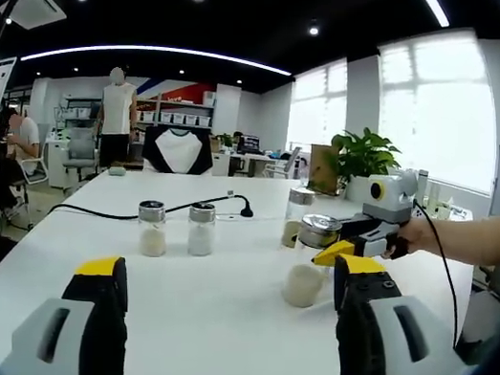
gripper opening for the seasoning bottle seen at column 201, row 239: 1.6 in
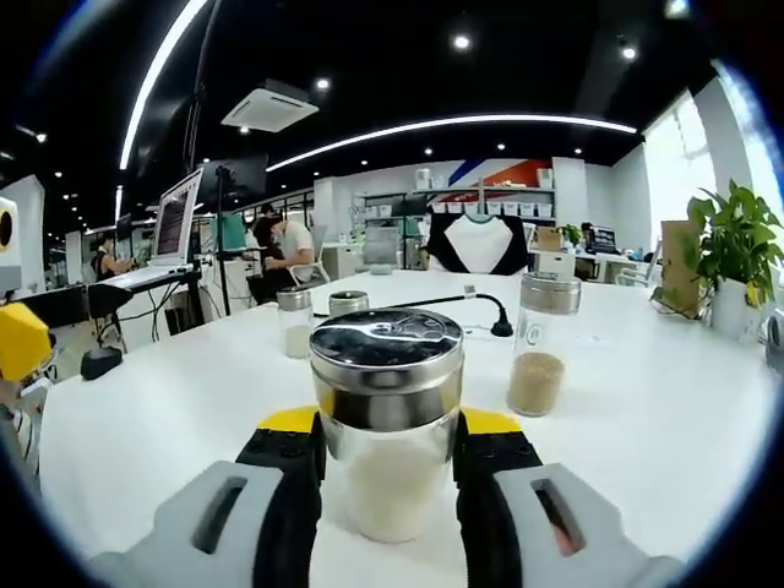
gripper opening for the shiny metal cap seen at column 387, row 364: 1.8 in
